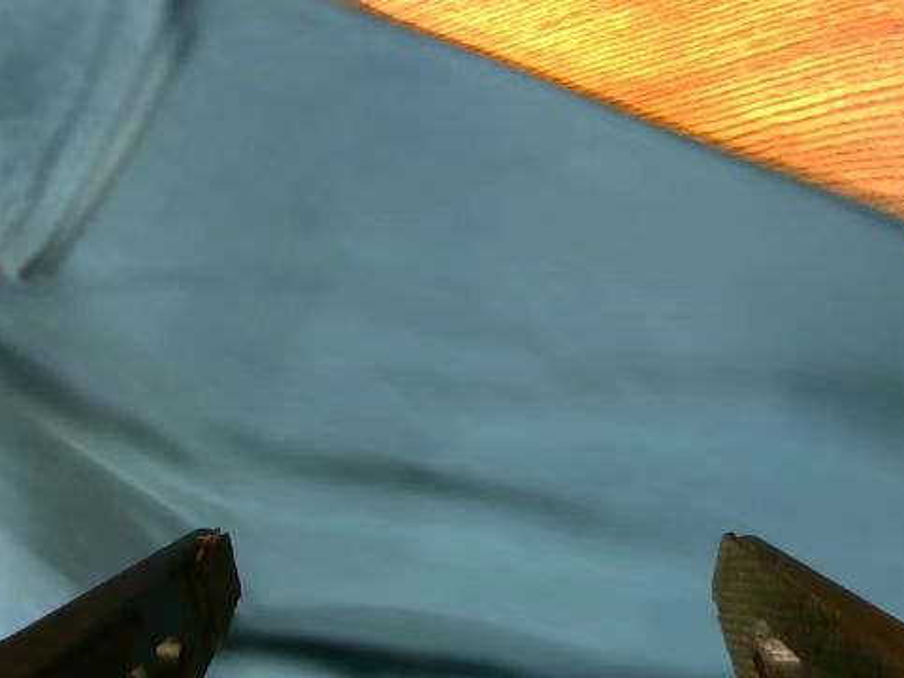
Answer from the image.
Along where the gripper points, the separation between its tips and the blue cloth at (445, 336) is 0.149 m.
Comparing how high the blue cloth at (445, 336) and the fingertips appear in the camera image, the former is higher.
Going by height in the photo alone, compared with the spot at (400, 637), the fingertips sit higher.
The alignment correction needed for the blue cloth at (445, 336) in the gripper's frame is 0.013 m left and 0.030 m down.
